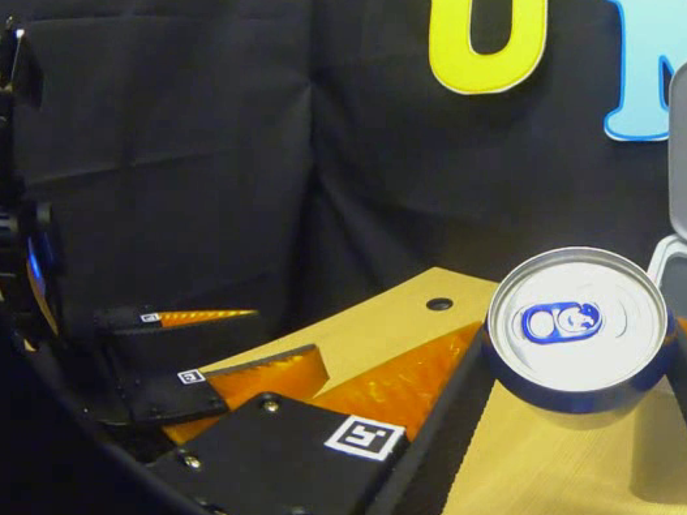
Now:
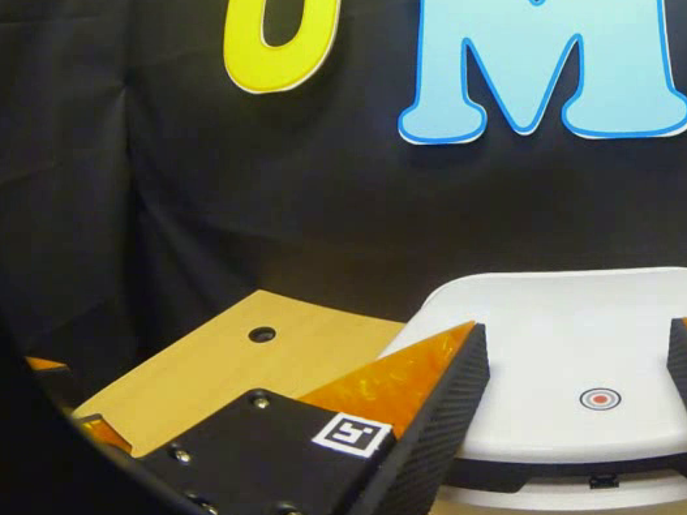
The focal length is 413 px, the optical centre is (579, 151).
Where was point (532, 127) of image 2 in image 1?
out of view
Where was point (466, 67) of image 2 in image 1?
[662, 78]
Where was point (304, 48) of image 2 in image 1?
[514, 58]
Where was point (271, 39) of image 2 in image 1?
[480, 48]
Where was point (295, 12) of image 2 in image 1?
[503, 26]
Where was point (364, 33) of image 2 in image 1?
[565, 47]
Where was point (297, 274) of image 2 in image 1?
[476, 254]
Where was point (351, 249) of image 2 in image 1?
[543, 229]
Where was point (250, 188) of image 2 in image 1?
[449, 174]
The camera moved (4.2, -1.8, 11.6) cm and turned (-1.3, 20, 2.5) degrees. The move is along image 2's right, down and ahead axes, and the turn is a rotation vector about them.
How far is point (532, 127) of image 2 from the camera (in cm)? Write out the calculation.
Match in image 1: out of view, so can't triangulate
Estimated depth ≈ 45.5 cm
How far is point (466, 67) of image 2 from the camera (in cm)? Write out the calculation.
Match in image 1: (662, 78)
Lens distortion: too large to triangulate
Estimated depth ≈ 44.9 cm
